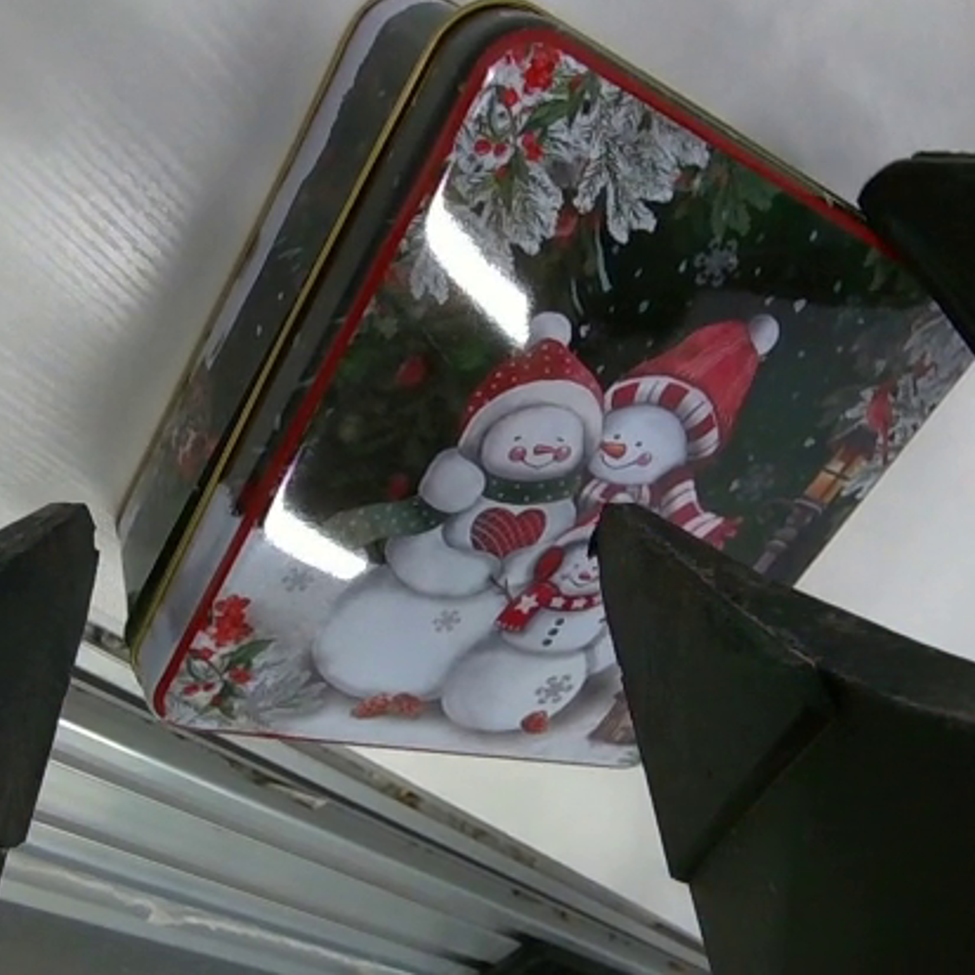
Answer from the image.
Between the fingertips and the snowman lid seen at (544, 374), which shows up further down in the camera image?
the fingertips
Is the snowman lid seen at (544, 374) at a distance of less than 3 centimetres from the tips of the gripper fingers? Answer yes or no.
no
